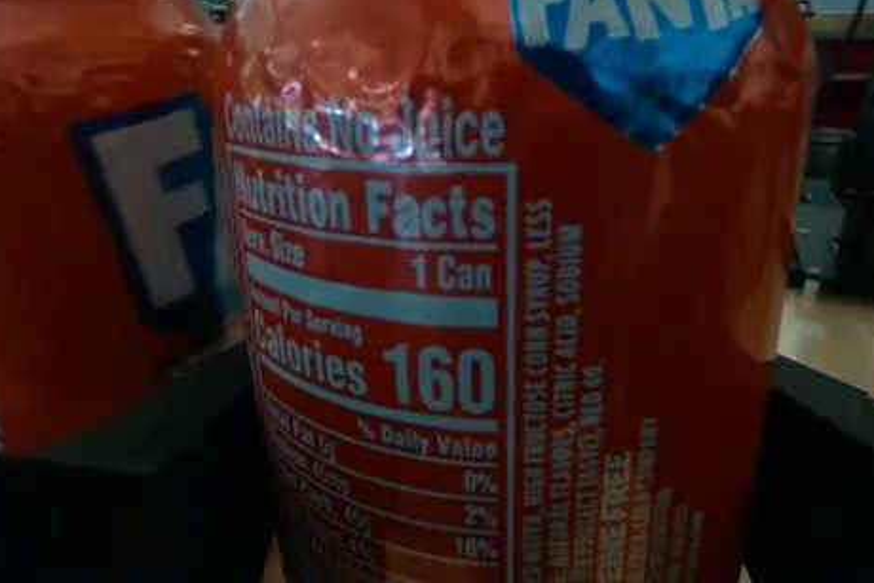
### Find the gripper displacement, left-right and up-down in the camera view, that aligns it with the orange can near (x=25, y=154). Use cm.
Left 7.7 cm, up 3.6 cm

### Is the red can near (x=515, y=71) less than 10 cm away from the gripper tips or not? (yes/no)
Yes

